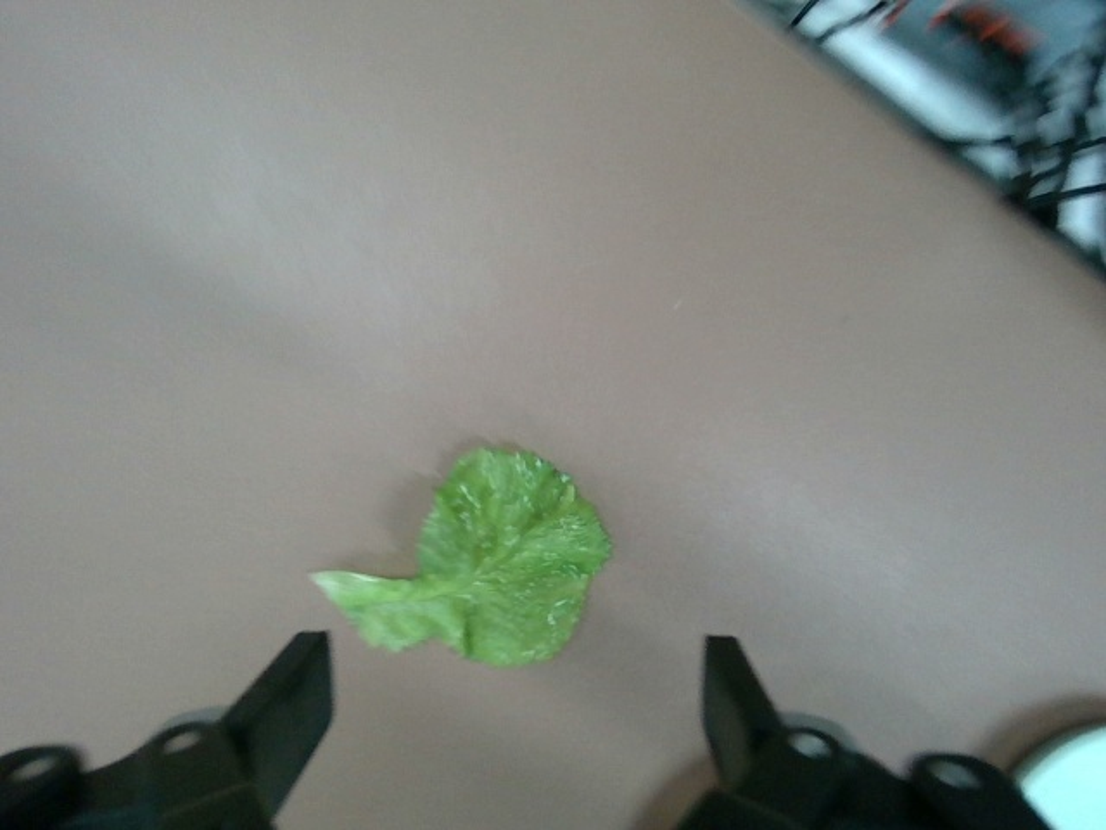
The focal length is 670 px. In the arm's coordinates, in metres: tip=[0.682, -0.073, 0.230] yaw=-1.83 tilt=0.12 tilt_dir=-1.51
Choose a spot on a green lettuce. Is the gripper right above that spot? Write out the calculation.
Green lettuce: pixel (512, 543)
Where the gripper would land: (498, 510)
Error right in the picture ≈ 0.007 m
Error up in the picture ≈ -0.020 m
Picture right, in the arm's axes = (cos(yaw), sin(yaw)) = (cos(-1.83), sin(-1.83)) = (-0.256, -0.967)
Picture up, in the arm's axes = (-sin(yaw), cos(yaw)) = (0.967, -0.256)
Move = error right · picture right + error up · picture up = 0.007 · (-0.256, -0.967) + (-0.020) · (0.967, -0.256) = (-0.021, -0.002) m
Goal = tip + move = (0.682, -0.073) + (-0.021, -0.002) = (0.661, -0.075) m
Length of the move = √((-0.021)² + (-0.002)²) = 0.021 m
Lined up (within 0.02 m)? 0.021 ≥ 0.02, so no
